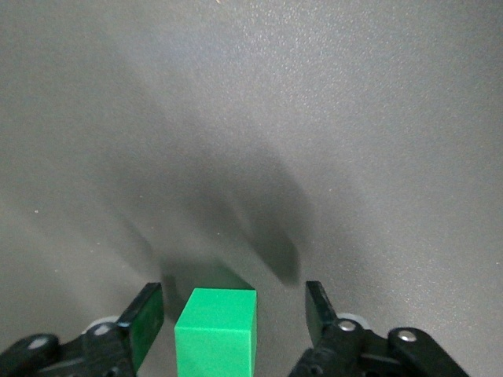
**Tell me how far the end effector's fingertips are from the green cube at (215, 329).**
3.1 centimeters

